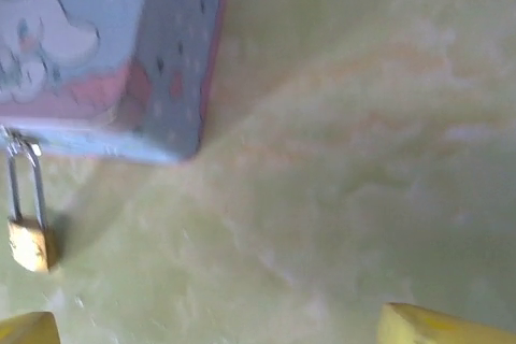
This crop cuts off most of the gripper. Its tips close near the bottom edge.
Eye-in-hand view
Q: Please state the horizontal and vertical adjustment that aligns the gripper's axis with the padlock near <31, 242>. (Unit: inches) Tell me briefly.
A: Move the gripper 4.0 in left and 2.6 in down.
